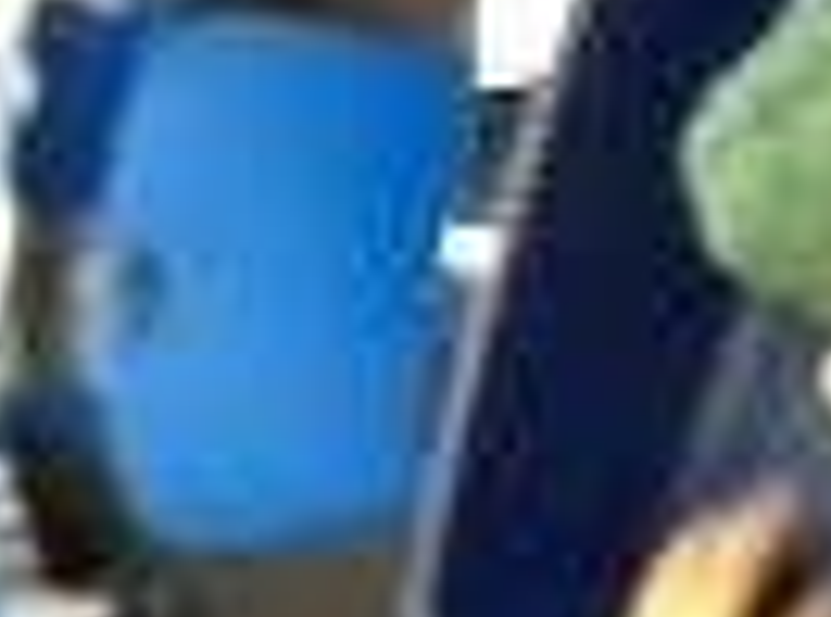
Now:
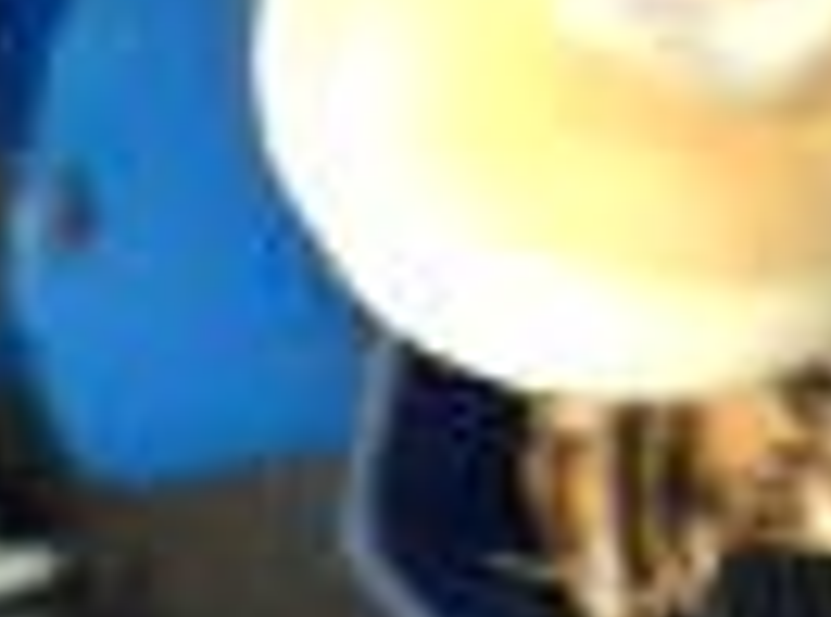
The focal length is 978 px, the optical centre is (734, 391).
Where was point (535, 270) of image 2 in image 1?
moved
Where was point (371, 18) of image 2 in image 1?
moved
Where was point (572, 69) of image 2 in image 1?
moved
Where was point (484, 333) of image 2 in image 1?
moved
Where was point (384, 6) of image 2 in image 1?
moved
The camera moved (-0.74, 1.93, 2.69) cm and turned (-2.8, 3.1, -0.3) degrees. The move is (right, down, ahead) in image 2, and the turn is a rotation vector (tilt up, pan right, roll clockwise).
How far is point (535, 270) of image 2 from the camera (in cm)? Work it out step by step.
In image 1: it moved, so can't triangulate
Estimated depth ≈ 14.3 cm
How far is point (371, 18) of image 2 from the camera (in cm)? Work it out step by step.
In image 1: it moved, so can't triangulate
Estimated depth ≈ 13.6 cm
